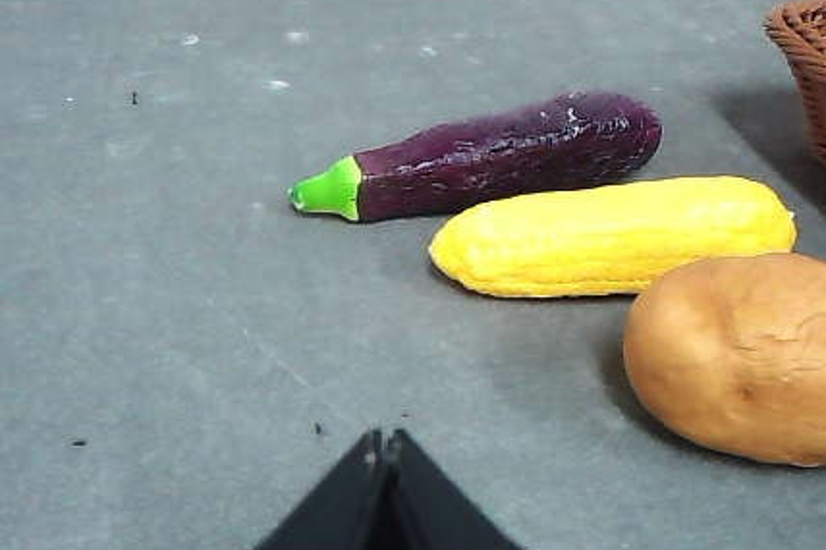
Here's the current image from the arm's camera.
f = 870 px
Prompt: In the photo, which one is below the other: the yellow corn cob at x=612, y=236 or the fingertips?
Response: the fingertips

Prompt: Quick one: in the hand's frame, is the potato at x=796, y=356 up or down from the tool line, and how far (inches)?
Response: 1.2 in down

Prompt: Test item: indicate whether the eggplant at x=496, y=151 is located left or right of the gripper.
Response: right

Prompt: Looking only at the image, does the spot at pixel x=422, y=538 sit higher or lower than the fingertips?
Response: lower

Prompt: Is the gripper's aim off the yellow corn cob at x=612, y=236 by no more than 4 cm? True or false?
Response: false

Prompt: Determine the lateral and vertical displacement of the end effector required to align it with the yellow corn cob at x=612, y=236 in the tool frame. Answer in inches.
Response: 3.3 in to the right / 1.0 in down

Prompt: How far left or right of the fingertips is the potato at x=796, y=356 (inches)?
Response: 4.4 in to the right

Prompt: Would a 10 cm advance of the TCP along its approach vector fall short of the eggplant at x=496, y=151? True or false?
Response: true

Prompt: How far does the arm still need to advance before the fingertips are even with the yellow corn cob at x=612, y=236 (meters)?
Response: 0.189 m

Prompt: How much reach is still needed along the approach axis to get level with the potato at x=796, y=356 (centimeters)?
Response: 10.2 cm

